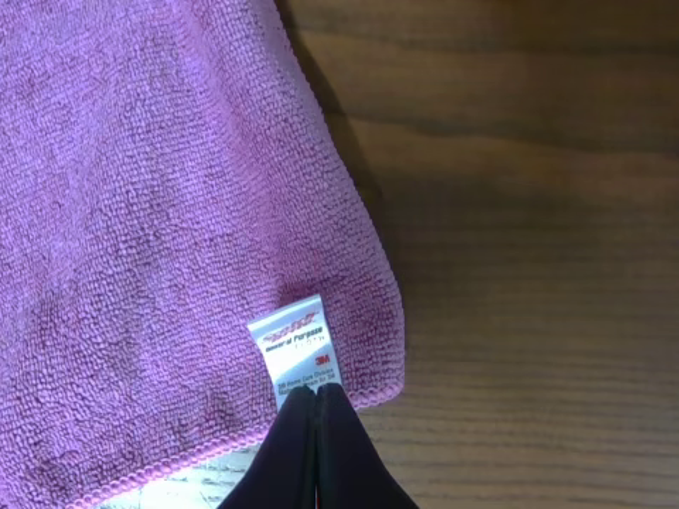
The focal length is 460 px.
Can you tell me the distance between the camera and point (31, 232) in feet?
0.457

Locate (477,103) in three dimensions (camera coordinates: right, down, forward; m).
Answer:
(0.042, -0.047, 0.144)

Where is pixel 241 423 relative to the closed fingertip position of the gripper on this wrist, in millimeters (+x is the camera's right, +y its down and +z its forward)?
(-22, 15, 38)

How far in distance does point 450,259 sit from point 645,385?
7.2 centimetres

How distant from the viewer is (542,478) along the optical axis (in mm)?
148

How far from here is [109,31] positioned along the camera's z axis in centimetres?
13.8

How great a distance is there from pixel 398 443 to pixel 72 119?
0.477ft

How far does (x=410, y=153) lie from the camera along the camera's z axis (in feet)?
0.471

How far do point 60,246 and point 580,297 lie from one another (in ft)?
0.533

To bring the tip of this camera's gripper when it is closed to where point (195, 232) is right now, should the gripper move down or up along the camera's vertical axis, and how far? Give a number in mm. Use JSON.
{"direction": "up", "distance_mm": 41}

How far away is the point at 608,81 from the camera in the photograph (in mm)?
146

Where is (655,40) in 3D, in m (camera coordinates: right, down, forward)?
(0.097, -0.066, 0.146)

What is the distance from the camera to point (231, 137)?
0.137 metres

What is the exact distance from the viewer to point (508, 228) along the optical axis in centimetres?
14.5

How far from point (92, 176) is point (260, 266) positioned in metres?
0.060

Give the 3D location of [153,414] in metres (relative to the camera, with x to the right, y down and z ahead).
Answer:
(-0.056, 0.048, 0.134)

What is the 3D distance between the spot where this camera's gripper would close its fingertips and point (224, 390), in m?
0.050

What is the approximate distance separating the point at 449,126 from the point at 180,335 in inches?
4.13

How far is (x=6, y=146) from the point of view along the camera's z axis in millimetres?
139

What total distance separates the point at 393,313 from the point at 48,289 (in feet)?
0.343

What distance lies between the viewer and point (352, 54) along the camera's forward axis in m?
0.142

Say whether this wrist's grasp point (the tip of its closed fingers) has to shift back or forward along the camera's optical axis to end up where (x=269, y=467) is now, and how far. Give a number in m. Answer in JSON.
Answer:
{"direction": "back", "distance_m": 0.033}
